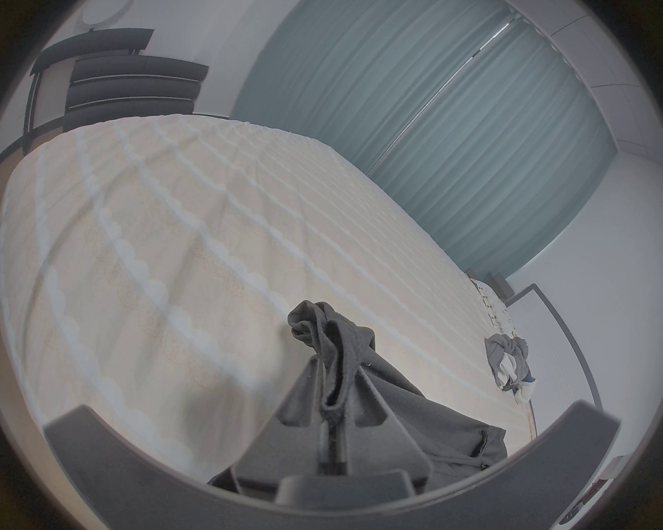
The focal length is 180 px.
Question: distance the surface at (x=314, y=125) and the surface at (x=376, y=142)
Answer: 22.6 inches.

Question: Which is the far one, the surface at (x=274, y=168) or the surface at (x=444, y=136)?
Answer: The surface at (x=444, y=136).

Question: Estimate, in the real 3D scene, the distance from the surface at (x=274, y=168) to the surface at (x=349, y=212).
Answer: 8.3 inches.

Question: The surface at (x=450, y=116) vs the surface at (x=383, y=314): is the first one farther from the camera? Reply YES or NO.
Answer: YES.

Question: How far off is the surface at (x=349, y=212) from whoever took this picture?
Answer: 17.7 inches.

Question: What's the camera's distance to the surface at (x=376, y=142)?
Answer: 49.4 inches.

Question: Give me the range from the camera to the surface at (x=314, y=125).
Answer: 52.3 inches.

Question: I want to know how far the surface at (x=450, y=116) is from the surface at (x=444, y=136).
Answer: 6.7 inches.

